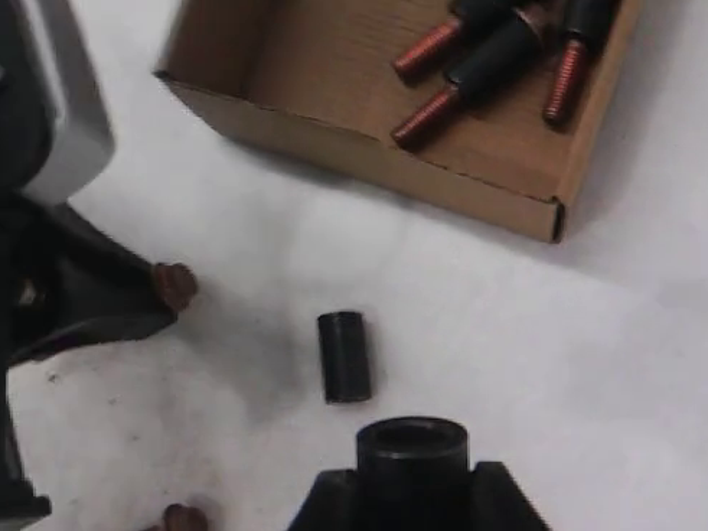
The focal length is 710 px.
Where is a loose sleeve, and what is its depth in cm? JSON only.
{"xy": [343, 357], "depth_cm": 25.8}
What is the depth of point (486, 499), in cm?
9.8
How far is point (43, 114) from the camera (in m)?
0.140
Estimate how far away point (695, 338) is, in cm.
25.6
